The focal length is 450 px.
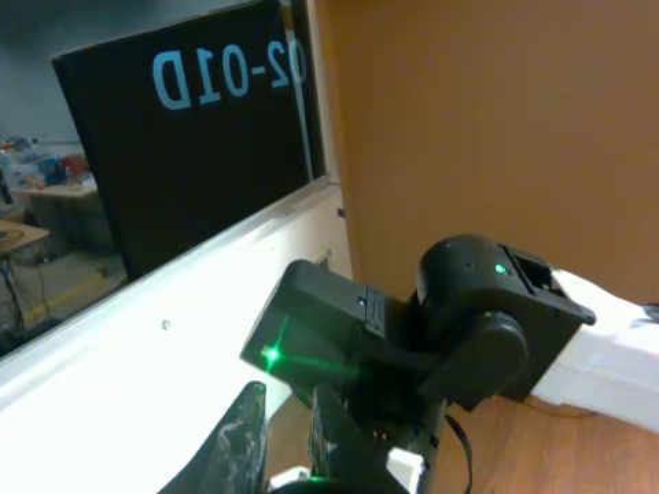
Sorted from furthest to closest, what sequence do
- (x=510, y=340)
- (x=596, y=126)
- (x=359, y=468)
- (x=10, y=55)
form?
1. (x=596, y=126)
2. (x=10, y=55)
3. (x=510, y=340)
4. (x=359, y=468)

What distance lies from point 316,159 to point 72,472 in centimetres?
78.0

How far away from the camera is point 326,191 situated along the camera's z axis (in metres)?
1.04

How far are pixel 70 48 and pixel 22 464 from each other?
514mm

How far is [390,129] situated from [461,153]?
0.519 ft

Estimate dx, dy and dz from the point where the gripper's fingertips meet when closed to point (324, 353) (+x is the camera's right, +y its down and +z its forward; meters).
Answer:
(0.005, 0.025, 0.151)

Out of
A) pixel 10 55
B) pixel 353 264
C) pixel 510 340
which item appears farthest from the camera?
pixel 353 264

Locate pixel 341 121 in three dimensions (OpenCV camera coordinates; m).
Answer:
(0.025, -0.286, 1.020)

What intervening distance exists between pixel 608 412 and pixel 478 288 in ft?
0.35

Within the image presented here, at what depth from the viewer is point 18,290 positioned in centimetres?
54.8

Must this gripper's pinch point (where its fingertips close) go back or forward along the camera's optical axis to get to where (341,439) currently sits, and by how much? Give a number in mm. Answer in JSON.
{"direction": "back", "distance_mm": 23}

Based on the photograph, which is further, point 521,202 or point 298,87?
point 298,87

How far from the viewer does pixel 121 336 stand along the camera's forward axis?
0.58 metres

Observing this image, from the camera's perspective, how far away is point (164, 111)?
2.174 feet

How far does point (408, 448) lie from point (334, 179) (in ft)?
2.92

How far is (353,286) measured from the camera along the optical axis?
0.27 meters

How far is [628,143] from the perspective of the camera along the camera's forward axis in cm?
77.3

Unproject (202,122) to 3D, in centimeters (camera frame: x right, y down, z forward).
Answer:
(-21.4, -20.9, 73.5)

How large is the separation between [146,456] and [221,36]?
27.00 inches

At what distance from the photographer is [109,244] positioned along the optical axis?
65.3 cm

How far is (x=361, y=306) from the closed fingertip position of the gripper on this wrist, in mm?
160

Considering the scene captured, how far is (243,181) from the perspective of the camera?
2.771 feet

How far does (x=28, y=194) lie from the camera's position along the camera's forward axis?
0.54 metres

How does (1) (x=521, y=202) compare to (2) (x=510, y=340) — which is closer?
(2) (x=510, y=340)

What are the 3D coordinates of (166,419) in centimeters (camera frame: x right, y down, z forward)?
(-24.9, 26.3, 66.2)

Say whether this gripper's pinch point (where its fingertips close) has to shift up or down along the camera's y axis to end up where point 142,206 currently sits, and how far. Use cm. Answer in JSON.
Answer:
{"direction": "up", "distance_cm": 9.5}

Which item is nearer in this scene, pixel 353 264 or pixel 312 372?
pixel 312 372
